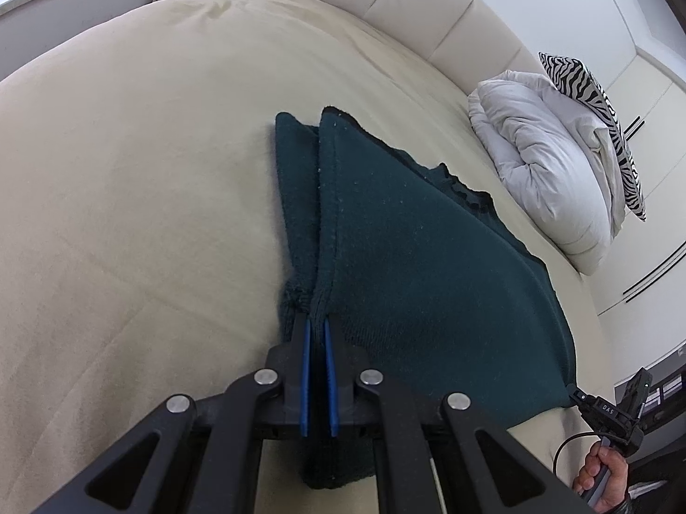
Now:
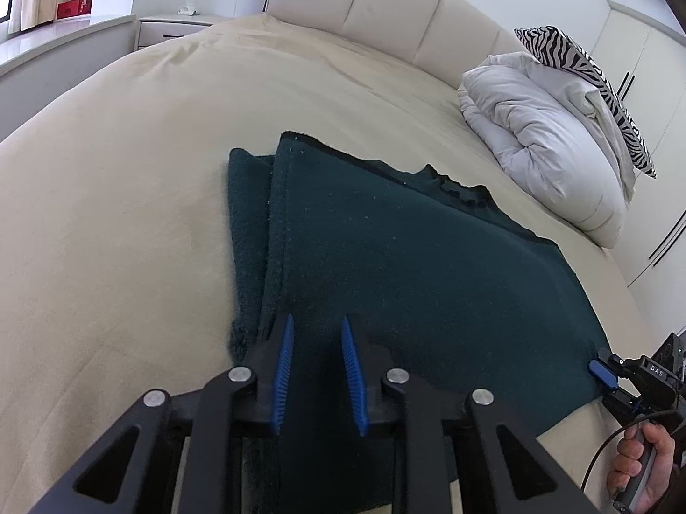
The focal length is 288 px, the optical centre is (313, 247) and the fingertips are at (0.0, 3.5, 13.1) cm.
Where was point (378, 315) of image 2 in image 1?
[408, 293]
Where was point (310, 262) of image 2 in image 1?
[359, 234]
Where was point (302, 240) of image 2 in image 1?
[352, 212]
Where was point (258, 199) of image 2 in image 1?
[307, 166]
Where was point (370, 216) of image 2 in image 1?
[403, 201]
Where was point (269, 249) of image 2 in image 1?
[322, 216]
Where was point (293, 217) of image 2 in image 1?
[343, 188]
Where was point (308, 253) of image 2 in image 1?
[357, 225]
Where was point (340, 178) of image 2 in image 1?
[376, 160]
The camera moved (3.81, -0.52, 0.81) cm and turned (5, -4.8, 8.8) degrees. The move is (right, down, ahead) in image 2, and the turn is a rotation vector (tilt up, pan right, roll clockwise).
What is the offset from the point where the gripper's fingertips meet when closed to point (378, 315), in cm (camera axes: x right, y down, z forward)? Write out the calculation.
In image 1: (408, 293)
Lens distortion: small
Corrected for the turn = (408, 293) rotated by (-5, 4.8, -8.8) degrees = (446, 303)
Shift in x = 446 − 378 = 68 px
Pixels from centre = 446 − 313 = 133 px
Depth = (focal length × move right − pixels from centre × move ahead) ÷ shift = (288 × 3.81 − 133 × 0.81) ÷ 68 = (1097.28 − 107.73) ÷ 68 = 989.55 ÷ 68 = 14.6 cm
Right of the camera ≈ 3.4 cm
Down from the camera ≈ 3.6 cm
Offset = (right, down, depth) − fingertips = (3.4, 3.6, 14.6) − (0.0, 3.5, 13.1) = (3.4, 0.1, 1.5) cm
Between the fingers? maybe
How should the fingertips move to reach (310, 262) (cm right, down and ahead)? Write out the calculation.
In image 1: (359, 234)
Lens distortion: small
Corrected for the turn = (359, 234) rotated by (-5, 4.8, -8.8) degrees = (383, 250)
Shift in x = 383 − 310 = 73 px
Pixels from centre = 383 − 313 = 70 px
Depth = (focal length × move right − pixels from centre × move ahead) ÷ shift = (288 × 3.81 − 70 × 0.81) ÷ 73 = (1097.28 − 56.7) ÷ 73 = 1040.58 ÷ 73 = 14.3 cm
Right of the camera = (x − centre x) × depth ÷ focal length = (310 − 313) × 14.3 ÷ 288 = -0.1 cm
Down from the camera = (y − centre y) × depth ÷ focal length = (262 − 247) × 14.3 ÷ 288 = 0.7 cm
Offset = (right, down, depth) − fingertips = (-0.1, 0.7, 14.3) − (0.0, 3.5, 13.1) = (-0.1, -2.8, 1.2) cm
Between the fingers? no
